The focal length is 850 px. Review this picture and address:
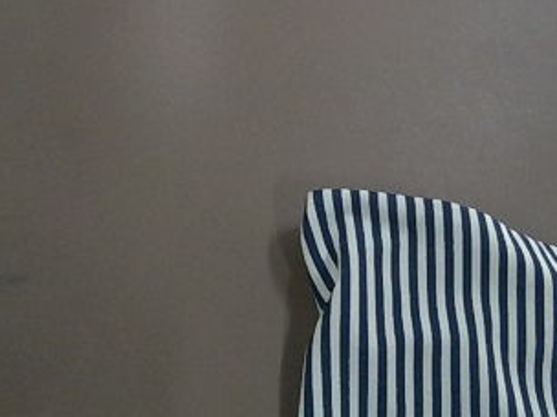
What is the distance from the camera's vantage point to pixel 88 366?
27.2cm

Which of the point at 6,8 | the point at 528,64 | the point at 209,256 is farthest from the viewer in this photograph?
the point at 528,64

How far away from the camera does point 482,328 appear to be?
30.0 centimetres

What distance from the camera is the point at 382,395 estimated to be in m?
0.284

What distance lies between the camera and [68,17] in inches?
12.76

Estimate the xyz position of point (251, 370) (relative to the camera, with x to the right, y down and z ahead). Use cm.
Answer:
(-0.8, 5.3, 28.3)

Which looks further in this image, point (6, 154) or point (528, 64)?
point (528, 64)

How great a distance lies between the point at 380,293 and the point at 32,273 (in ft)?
0.375

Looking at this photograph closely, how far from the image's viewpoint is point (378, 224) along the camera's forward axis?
0.308 metres

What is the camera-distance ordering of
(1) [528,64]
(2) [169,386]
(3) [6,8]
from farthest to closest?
(1) [528,64] → (3) [6,8] → (2) [169,386]

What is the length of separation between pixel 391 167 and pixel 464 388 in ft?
0.292

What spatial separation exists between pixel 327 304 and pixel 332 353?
1.7 centimetres

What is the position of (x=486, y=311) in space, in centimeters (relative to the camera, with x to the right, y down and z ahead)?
(7.5, 3.7, 30.2)

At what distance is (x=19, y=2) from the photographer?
322 mm

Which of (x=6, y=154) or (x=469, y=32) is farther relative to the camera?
(x=469, y=32)

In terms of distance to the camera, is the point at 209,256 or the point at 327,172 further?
the point at 327,172

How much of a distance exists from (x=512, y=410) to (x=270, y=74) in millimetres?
154

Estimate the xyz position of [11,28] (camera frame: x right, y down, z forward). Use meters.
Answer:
(-0.095, -0.065, 0.317)

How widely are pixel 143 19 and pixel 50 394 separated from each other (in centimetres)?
14.4

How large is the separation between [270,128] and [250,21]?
0.050m

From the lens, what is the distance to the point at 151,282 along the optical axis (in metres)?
0.288

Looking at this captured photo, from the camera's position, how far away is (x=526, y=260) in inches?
12.16

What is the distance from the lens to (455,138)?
340 mm
